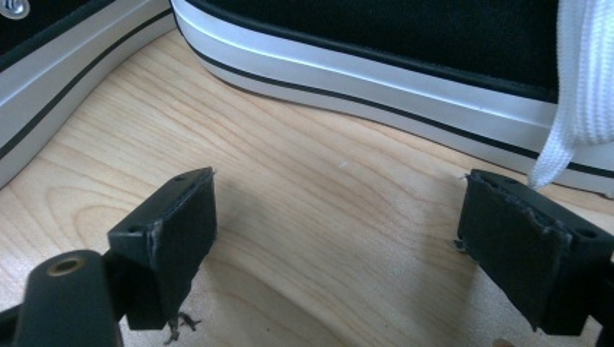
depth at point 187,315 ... 9cm
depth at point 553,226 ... 6cm
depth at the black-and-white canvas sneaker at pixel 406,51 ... 9cm
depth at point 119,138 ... 12cm
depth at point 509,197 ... 7cm
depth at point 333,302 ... 9cm
